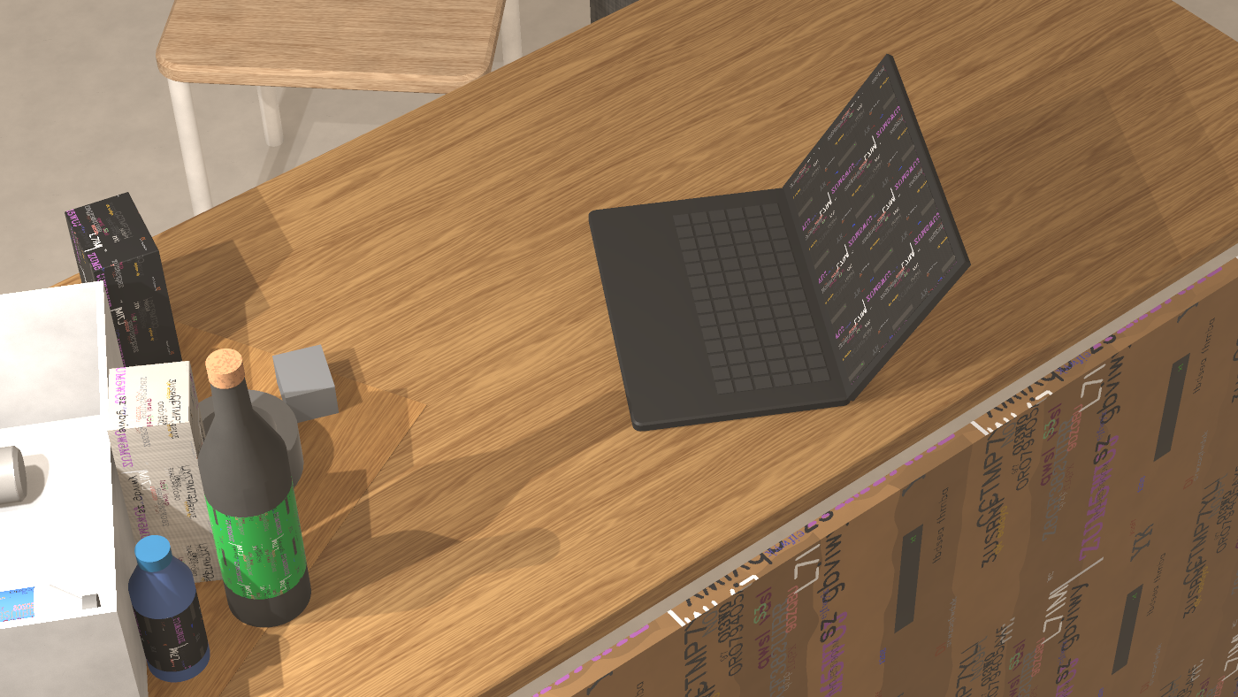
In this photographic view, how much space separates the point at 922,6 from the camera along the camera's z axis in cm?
280.3

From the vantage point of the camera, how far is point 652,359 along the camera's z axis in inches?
94.11

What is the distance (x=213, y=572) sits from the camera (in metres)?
2.209

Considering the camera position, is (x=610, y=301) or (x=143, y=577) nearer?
(x=143, y=577)

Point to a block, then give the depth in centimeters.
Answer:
(306,383), 234.1 centimeters

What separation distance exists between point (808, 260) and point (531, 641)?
54.8cm

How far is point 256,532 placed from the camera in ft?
6.845

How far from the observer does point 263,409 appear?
2.303 meters

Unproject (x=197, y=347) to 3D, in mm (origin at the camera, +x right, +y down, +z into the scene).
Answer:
(-422, -1, 2433)

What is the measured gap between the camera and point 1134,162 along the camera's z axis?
2.601 metres

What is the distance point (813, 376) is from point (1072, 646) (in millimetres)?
436

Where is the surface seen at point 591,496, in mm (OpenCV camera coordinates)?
(-26, 139, 2281)

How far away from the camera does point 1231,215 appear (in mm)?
2538

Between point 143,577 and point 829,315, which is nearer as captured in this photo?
point 143,577

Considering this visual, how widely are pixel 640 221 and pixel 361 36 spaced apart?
78.4 centimetres

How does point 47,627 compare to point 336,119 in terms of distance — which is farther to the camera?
point 336,119

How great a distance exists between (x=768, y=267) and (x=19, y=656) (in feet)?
2.868

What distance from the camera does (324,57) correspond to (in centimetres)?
314.5
